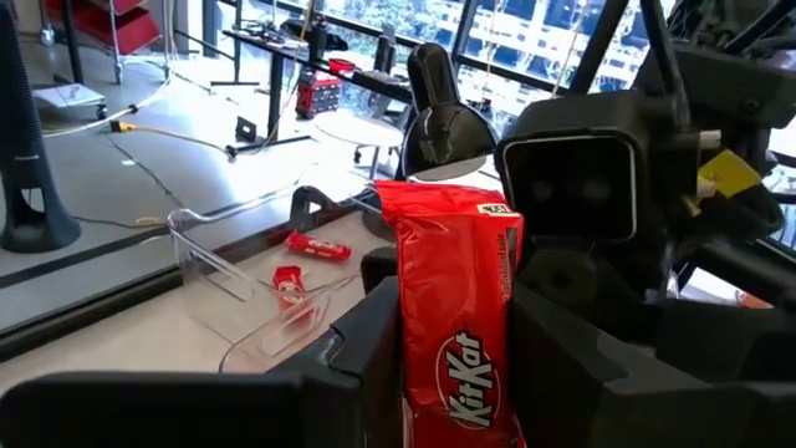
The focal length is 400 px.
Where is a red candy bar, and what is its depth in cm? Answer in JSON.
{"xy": [302, 244], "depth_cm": 54.4}
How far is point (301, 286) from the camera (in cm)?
47.8
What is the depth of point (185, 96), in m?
3.757
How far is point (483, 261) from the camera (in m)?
0.084
